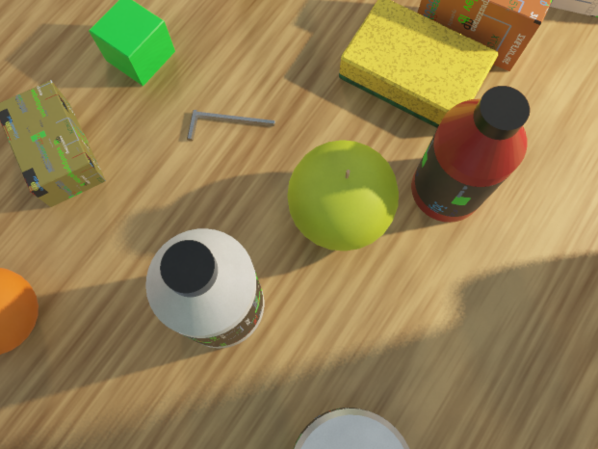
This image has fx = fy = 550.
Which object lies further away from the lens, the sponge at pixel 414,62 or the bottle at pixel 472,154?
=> The sponge.
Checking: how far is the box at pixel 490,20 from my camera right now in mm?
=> Roughly 450 mm.
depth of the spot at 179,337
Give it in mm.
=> Roughly 425 mm.
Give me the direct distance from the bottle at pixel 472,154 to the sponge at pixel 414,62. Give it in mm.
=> Roughly 141 mm.
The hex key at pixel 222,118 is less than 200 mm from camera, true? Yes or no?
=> No.
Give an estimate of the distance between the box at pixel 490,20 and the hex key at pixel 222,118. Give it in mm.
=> Roughly 235 mm.
